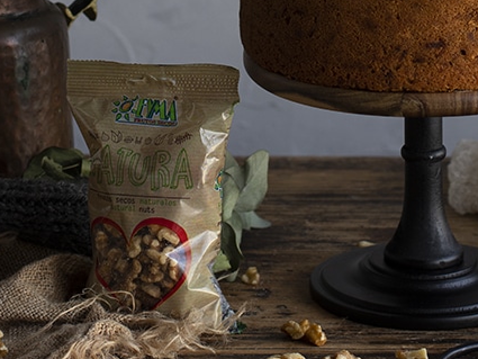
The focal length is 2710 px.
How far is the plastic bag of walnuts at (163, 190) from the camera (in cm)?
151.6
